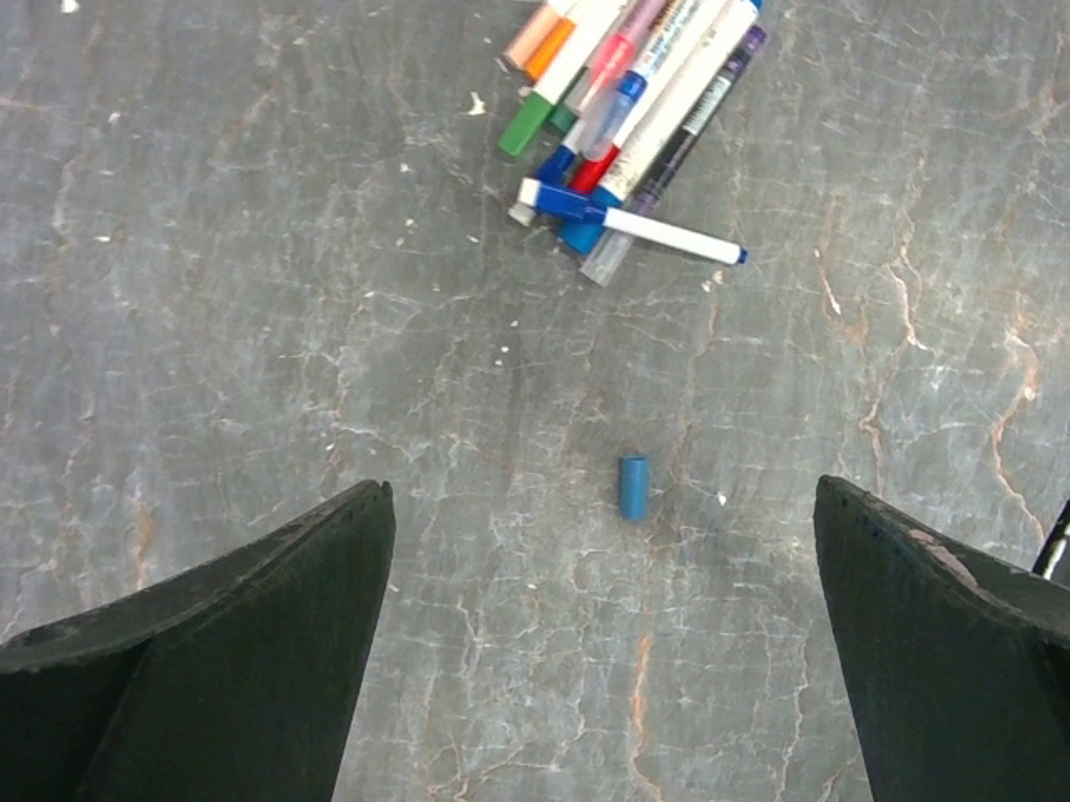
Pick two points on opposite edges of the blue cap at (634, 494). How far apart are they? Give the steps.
Actual span ≈ 3.3 cm
Edge pixels: (634, 455), (634, 520)
Span in pixels = 520 - 455 = 65 px
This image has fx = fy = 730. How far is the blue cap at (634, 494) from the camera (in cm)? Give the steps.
Depth = focal length * actual span / span in pixels = 730 * 3.3 / 65 = 37.1 cm
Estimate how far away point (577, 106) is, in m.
0.33
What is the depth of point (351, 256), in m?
0.35
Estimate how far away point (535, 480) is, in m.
0.36
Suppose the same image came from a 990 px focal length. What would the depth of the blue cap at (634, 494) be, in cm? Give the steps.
Depth = focal length * actual span / span in pixels = 990 * 3.3 / 65 = 50.3 cm
